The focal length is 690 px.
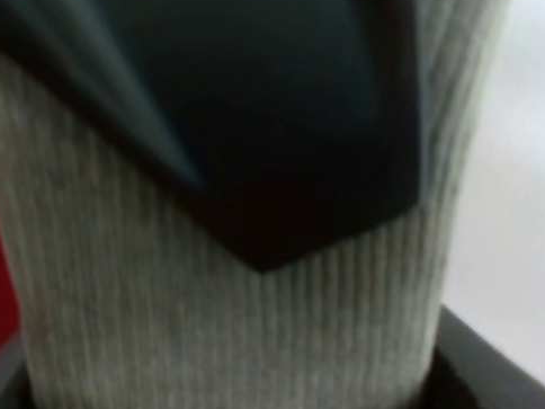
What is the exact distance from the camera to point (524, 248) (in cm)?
40.0

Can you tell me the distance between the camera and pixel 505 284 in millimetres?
411

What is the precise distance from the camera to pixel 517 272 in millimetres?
406

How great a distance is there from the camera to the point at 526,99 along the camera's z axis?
379mm

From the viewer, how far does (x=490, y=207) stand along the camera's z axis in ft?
1.315

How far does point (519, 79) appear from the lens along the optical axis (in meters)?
0.379
